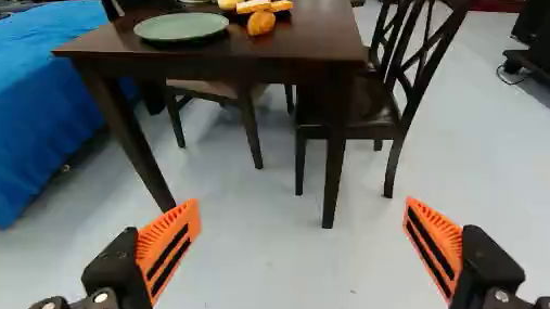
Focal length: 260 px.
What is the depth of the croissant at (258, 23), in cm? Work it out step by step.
Real size ≈ 8.7 cm
Endpoints: (246, 23), (275, 23)
Size in pixels = 275 − 246 = 29 px
Depth = focal length × real size ÷ size in pixels = 260 × 8.7 ÷ 29 = 78.0 cm
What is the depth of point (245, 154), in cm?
142.3
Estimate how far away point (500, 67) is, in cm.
227.1
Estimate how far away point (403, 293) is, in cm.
88.4
